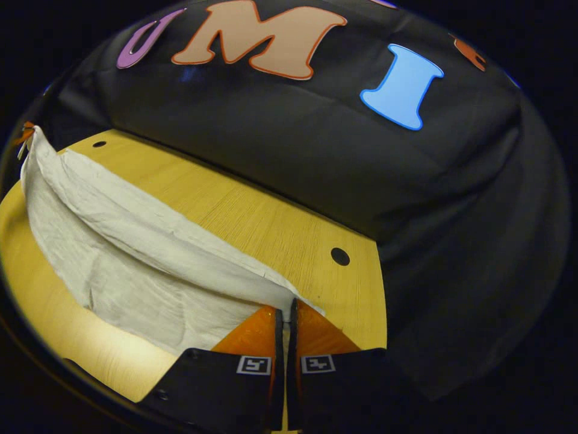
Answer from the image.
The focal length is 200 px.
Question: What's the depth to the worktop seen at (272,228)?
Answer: It's roughly 437 mm from the lens.

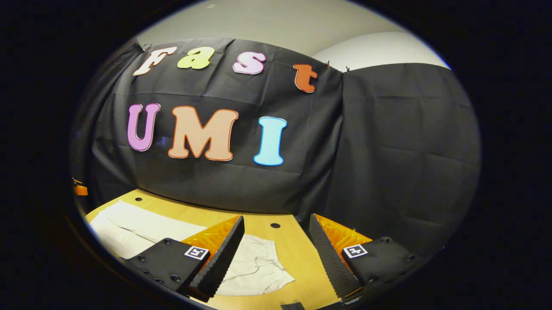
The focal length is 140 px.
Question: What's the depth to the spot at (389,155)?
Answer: It's roughly 589 mm from the lens.

